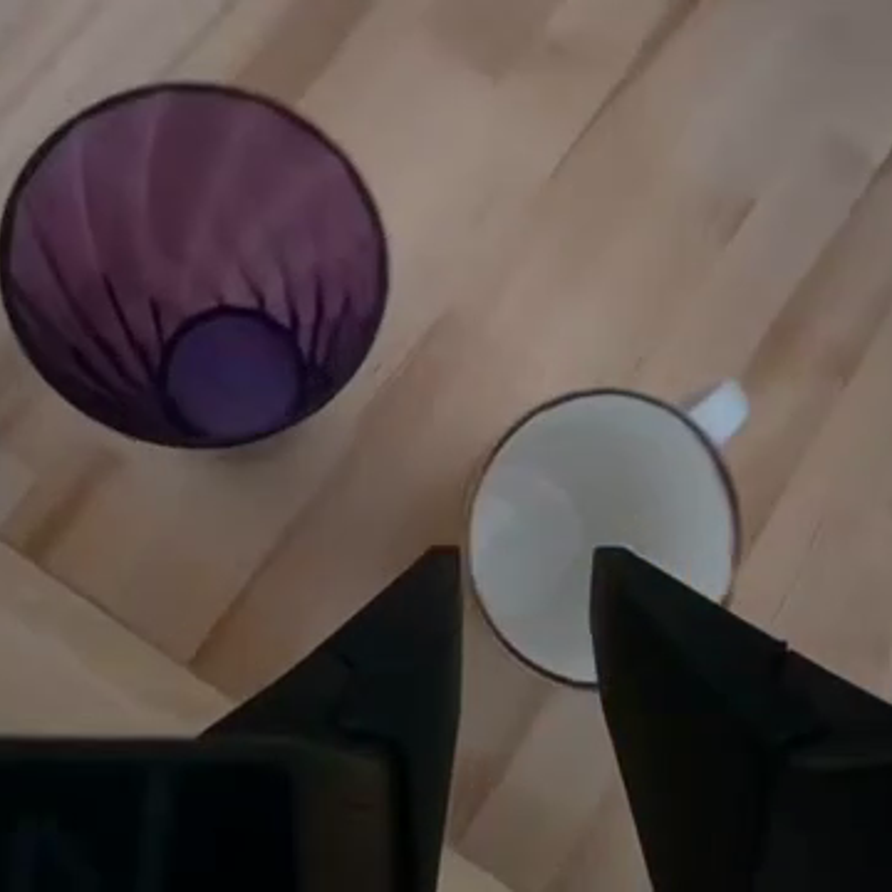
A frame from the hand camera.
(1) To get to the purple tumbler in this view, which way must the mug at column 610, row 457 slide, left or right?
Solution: left
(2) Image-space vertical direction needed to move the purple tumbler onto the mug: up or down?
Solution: down
